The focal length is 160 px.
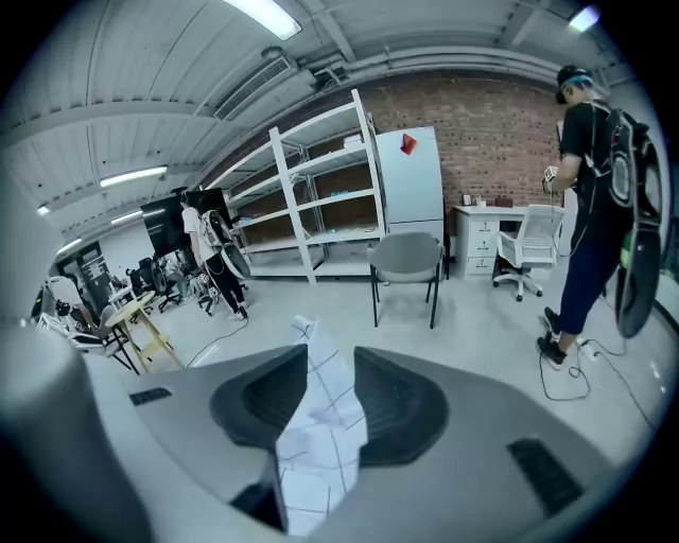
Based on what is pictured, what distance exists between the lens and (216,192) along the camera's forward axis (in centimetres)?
210.1

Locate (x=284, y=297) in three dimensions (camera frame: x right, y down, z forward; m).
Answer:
(-0.583, 0.341, 1.950)

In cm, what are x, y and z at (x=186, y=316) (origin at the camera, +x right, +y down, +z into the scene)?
(-228.9, 73.0, 195.4)

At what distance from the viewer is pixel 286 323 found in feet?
4.837

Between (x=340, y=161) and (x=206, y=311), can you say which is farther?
(x=206, y=311)

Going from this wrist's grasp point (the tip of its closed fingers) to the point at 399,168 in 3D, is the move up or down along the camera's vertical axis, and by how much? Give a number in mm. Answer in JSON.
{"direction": "up", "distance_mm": 957}

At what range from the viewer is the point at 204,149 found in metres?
2.187

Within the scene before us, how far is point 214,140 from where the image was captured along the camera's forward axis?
6.826ft

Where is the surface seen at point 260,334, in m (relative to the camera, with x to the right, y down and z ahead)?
(-0.671, 0.610, 1.386)

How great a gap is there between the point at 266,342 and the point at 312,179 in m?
2.085

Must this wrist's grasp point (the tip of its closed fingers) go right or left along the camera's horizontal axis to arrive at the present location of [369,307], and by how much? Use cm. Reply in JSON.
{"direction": "right", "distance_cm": 36.8}

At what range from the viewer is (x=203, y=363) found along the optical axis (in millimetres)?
1103

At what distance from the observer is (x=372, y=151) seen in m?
1.195

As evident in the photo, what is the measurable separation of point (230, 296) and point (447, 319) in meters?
2.089

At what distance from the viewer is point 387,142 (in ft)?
3.722

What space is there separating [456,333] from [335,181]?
214.9 cm

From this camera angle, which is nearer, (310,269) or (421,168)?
(421,168)

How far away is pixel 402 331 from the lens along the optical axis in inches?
43.42

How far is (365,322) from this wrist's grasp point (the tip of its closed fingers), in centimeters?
127.4

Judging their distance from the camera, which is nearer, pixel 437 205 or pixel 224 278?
pixel 437 205

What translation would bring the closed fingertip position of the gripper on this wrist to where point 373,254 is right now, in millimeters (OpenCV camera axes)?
(272, -155, 865)

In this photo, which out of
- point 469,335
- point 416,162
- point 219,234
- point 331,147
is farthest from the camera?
point 331,147

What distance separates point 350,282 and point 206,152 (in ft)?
12.656

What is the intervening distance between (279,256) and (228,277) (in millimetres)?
1410

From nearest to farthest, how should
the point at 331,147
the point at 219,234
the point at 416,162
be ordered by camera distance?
the point at 416,162, the point at 219,234, the point at 331,147

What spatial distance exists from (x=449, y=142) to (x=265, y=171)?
8.684 ft

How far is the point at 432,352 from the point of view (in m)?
0.870
